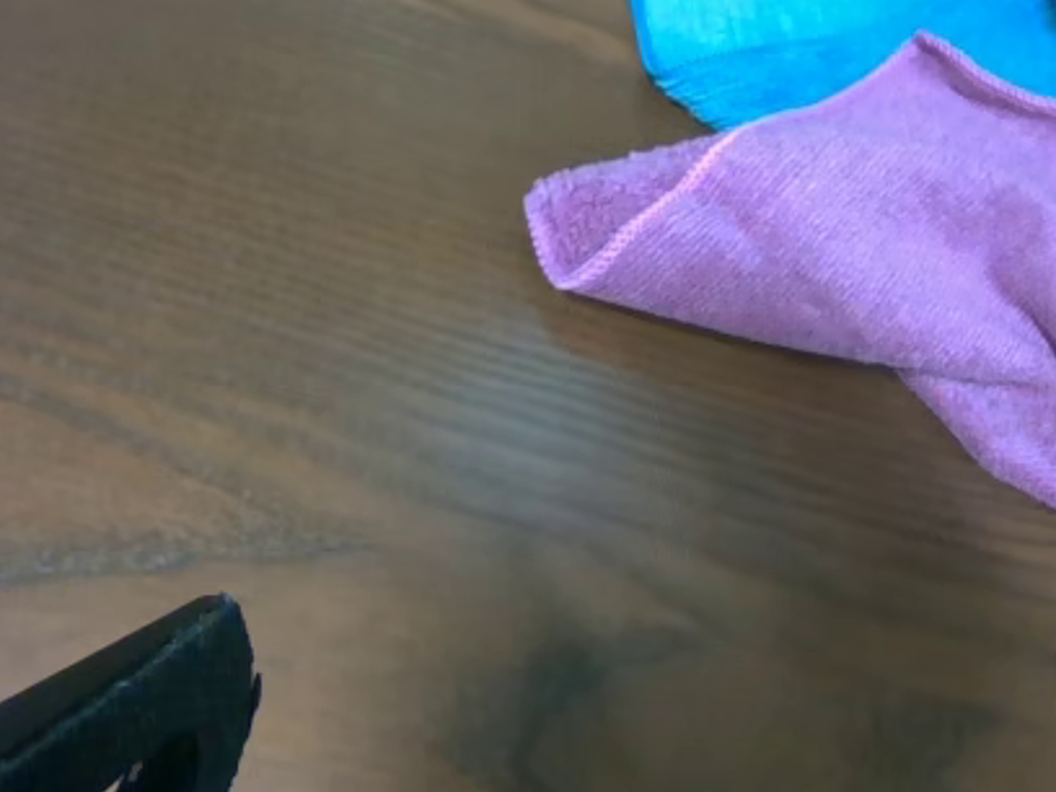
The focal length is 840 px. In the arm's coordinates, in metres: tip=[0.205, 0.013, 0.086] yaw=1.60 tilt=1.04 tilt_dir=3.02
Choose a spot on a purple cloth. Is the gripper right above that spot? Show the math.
Purple cloth: at (1041, 301)
Spot straight below the gripper: (530, 771)
Offset right in the picture ≈ 0.129 m
Offset up in the picture ≈ 0.118 m
Picture right, in the arm's axes = (cos(yaw), sin(yaw)) = (cos(1.60), sin(1.60)) = (-0.029, 1.000)
Picture up, in the arm's axes = (-sin(yaw), cos(yaw)) = (-1.000, -0.029)
Move = offset right × picture right + offset up × picture up = 0.129 × (-0.029, 1.000) + 0.118 × (-1.000, -0.029) = (-0.122, 0.126) m
New position = tip + move = (0.205, 0.013) + (-0.122, 0.126) = (0.083, 0.139) m
Length of the move = √((-0.122)² + 0.126²) = 0.175 m
Lined up (within 0.02 m)? 0.175 ≥ 0.02, so no
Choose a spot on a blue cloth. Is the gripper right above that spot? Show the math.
Blue cloth: at (863, 19)
Spot straight below the gripper: (530, 771)
Offset right in the picture ≈ 0.106 m
Offset up in the picture ≈ 0.264 m
Picture right, in the arm's axes = (cos(yaw), sin(yaw)) = (cos(1.60), sin(1.60)) = (-0.029, 1.000)
Picture up, in the arm's axes = (-sin(yaw), cos(yaw)) = (-1.000, -0.029)
Move = offset right × picture right + offset up × picture up = 0.106 × (-0.029, 1.000) + 0.264 × (-1.000, -0.029) = (-0.267, 0.098) m
New position = tip + move = (0.205, 0.013) + (-0.267, 0.098) = (-0.062, 0.111) m
Length of the move = √((-0.267)² + 0.098²) = 0.284 m
Lined up (within 0.02 m)? 0.284 ≥ 0.02, so no
